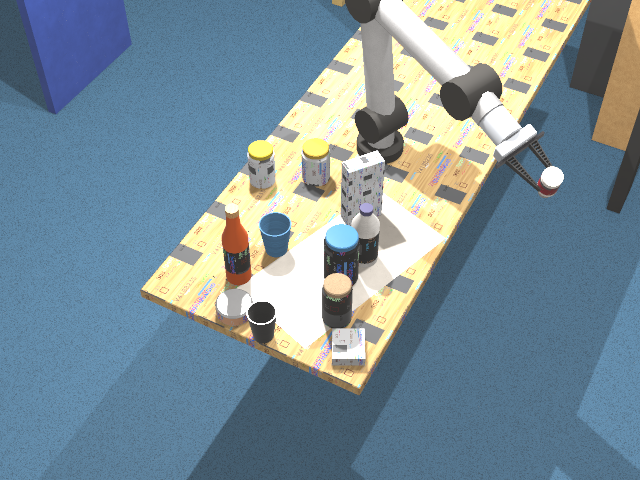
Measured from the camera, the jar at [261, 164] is 2.33 metres away.
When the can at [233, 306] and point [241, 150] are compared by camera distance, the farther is point [241, 150].
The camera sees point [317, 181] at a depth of 2.38 metres.
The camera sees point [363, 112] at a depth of 2.37 metres.
